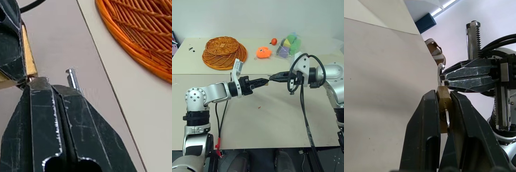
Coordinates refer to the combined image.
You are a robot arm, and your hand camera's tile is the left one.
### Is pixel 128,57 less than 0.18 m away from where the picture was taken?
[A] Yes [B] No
[B] No

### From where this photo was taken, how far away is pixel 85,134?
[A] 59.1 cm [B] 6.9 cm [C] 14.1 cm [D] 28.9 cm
[B] 6.9 cm

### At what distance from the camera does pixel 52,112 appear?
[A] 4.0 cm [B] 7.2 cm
[B] 7.2 cm

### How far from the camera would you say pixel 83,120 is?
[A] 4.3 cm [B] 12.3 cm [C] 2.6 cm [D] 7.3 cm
[D] 7.3 cm

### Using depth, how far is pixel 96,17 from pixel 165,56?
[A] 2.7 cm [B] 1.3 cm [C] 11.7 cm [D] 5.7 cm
[C] 11.7 cm

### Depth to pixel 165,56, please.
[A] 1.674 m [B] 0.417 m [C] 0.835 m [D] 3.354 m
[B] 0.417 m

